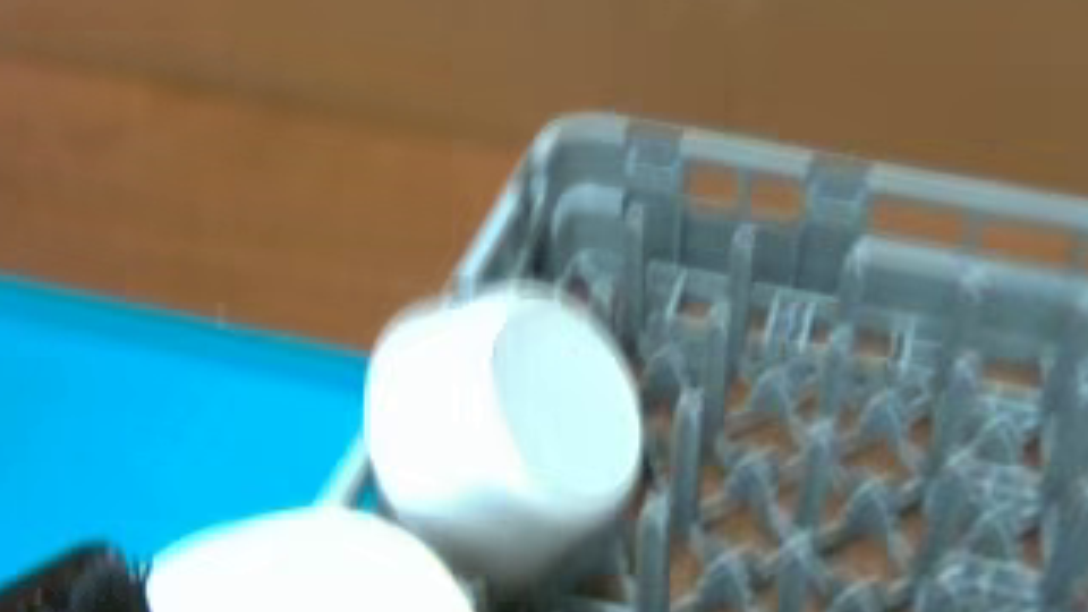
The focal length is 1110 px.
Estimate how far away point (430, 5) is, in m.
0.697
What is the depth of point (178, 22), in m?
0.762
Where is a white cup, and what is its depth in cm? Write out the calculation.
Location: (501, 379)
Edges: (397, 319), (604, 526)
Size in pixels = sqrt((604 - 397)^2 + (526 - 319)^2) = 293 px
Real size: about 11.1 cm
Depth = focal length * real size / size in pixels = 1110 * 11.1 / 293 = 42.1 cm
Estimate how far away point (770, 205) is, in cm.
57.3
